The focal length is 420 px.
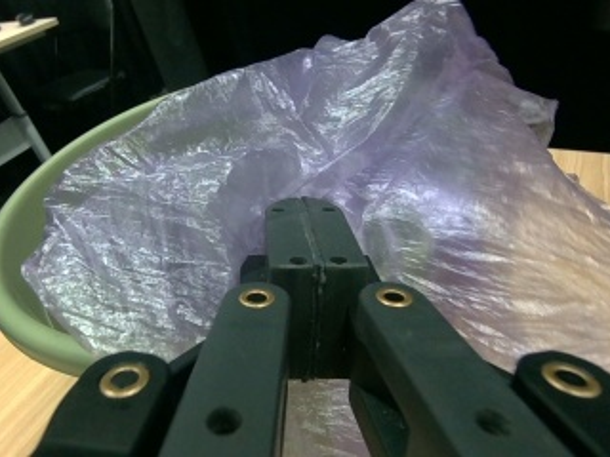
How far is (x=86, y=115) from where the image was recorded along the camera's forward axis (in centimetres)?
216.3

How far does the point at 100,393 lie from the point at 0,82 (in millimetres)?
2007

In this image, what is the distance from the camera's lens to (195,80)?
1434 mm

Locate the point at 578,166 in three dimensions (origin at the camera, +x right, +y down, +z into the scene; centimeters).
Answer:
(29.0, -6.6, 46.7)

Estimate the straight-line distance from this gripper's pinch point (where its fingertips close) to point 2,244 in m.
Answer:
0.144

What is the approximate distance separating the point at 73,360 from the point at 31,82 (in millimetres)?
2271

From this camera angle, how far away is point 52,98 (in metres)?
1.657

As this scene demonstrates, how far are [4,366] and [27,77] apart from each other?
1.990m

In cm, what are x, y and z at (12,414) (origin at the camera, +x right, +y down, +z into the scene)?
(-24.4, 15.6, 32.2)

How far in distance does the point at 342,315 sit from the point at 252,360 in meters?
0.030

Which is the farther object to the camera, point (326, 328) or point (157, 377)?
point (326, 328)

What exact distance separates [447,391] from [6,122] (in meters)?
2.120

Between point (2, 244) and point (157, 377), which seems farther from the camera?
point (2, 244)

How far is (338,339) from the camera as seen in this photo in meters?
0.087

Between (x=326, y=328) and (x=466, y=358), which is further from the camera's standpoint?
(x=326, y=328)

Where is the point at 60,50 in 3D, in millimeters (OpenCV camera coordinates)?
(-1208, -881, 1924)

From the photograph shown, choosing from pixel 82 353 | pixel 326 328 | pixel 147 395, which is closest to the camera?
pixel 147 395

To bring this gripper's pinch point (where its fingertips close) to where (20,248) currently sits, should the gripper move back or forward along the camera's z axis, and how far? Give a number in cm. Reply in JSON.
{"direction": "forward", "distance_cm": 6.8}

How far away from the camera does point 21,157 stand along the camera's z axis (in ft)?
6.289

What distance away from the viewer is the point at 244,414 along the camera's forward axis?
0.053 m

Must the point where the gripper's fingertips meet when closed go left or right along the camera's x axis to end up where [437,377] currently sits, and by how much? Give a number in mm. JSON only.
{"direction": "right", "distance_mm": 19}

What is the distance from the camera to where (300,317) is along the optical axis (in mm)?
85

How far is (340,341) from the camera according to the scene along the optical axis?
87mm

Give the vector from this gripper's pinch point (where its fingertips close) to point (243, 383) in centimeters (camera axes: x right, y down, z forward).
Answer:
(-0.8, 2.0, -5.5)

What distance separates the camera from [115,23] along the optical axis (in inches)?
67.05

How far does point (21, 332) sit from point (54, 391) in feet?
0.862

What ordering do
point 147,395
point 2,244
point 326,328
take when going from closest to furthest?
point 147,395 < point 326,328 < point 2,244
